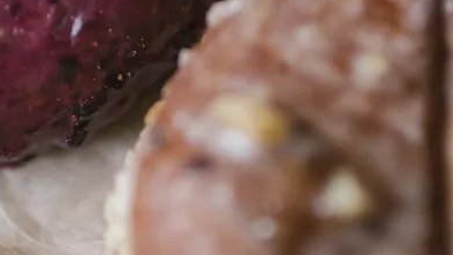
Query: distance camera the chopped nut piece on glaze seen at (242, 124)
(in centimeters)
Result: From the viewpoint of this photo, the chopped nut piece on glaze seen at (242, 124) is 25.0 centimeters away.
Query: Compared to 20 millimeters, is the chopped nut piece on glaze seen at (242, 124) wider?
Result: no
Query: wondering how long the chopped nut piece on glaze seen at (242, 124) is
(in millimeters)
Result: The real-world length of the chopped nut piece on glaze seen at (242, 124) comes to approximately 13 millimeters.
